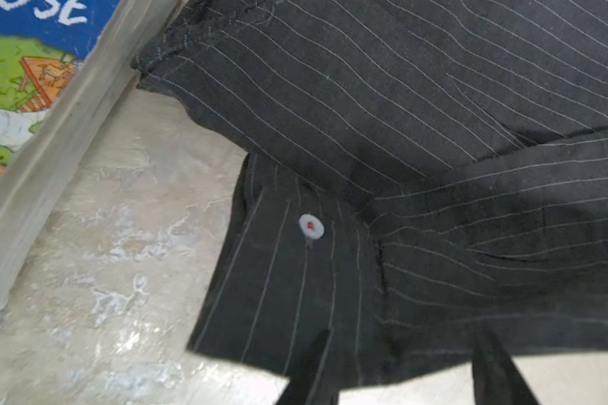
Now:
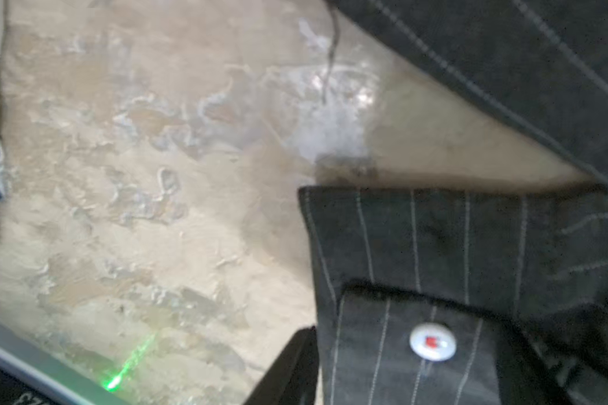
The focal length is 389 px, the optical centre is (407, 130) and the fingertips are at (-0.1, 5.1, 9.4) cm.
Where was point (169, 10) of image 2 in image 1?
[159, 187]
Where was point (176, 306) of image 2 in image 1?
[127, 385]
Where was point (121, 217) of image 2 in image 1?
[96, 321]
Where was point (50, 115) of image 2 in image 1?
[61, 261]
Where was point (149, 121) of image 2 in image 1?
[135, 247]
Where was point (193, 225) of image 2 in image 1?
[152, 307]
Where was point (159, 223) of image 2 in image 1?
[127, 315]
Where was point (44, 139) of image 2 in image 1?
[49, 280]
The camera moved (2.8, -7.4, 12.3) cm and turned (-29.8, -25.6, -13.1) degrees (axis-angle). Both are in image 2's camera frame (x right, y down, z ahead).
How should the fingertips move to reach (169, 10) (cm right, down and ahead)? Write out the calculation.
Same point in image 1: (159, 187)
Lens distortion: small
Without the rotation = (159, 187) rotated by (29.8, 25.6, 13.1) degrees = (368, -53)
Disparity in x = 368 - 169 = 199 px
Pixels from centre = 368 - 407 = -39 px
Depth = (focal length × move right - pixels from centre × move ahead) / disparity = (389 × 2.8 - (-39) × 12.3) / 199 = (1089.2 - (-479.7)) / 199 = 1568.9 / 199 = 7.9 cm
Right of the camera = (x - centre x) × depth / focal length = (169 - 407) × 7.9 / 389 = -4.8 cm
Down from the camera = (y - centre y) × depth / focal length = (10 - 130) × 7.9 / 389 = -2.4 cm
From the fingertips = (right, down, depth) - fingertips = (-4.8, -2.4, 7.9) - (-0.1, 5.1, 9.4) = (-4.7, -7.5, -1.5) cm
Between the fingers? no
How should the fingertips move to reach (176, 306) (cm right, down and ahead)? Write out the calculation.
Same point in image 1: (127, 385)
Lens distortion: small
Without the rotation = (127, 385) rotated by (29.8, 25.6, 13.1) degrees = (341, 101)
Disparity in y = 101 - 306 = -205 px
Pixels from centre = 101 - 130 = -29 px
Depth = (focal length × move down - pixels from centre × move ahead) / disparity = (389 × (-7.4) - (-29) × 12.3) / (-205) = (-2878.6 - (-356.7)) / (-205) = -2521.9 / (-205) = 12.3 cm
Right of the camera ≈ -7.3 cm
Down from the camera ≈ 5.2 cm
From the fingertips = (right, down, depth) - fingertips = (-7.3, 5.2, 12.3) - (-0.1, 5.1, 9.4) = (-7.2, 0.1, 2.9) cm
Between the fingers? no
